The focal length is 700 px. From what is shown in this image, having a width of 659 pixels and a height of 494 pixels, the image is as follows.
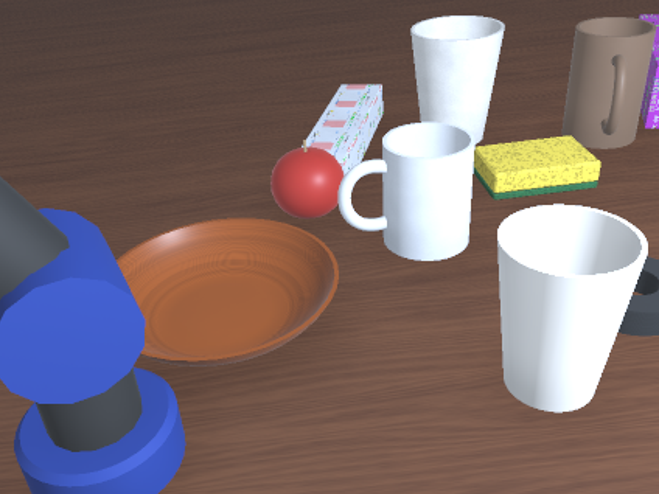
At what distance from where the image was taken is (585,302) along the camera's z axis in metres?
0.351

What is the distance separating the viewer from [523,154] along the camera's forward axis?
0.632 m

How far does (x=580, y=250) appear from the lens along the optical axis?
40.7cm

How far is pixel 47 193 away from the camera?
0.679 m

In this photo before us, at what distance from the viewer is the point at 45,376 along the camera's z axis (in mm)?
301

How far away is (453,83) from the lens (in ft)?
2.191

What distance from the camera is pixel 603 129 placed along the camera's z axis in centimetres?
66.2

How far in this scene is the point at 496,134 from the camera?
0.734m
